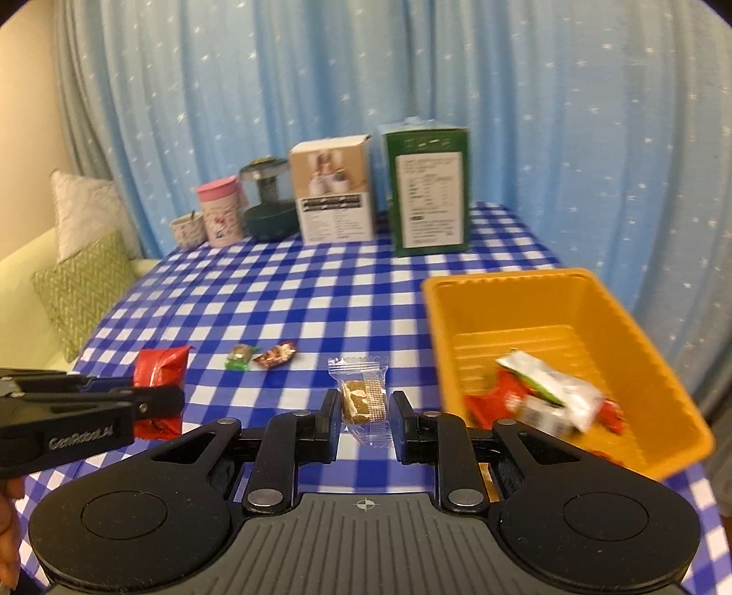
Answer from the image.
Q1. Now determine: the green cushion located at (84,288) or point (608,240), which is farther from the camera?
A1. Looks like the green cushion located at (84,288).

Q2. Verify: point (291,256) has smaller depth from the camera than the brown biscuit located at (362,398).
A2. No

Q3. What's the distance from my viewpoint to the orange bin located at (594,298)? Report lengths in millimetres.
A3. Depth: 329 millimetres.

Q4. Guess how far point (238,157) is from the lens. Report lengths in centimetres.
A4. Approximately 91.3 centimetres.

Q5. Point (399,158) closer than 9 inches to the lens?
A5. No

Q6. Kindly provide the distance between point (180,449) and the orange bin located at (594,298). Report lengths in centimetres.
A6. That's roughly 40.6 centimetres.

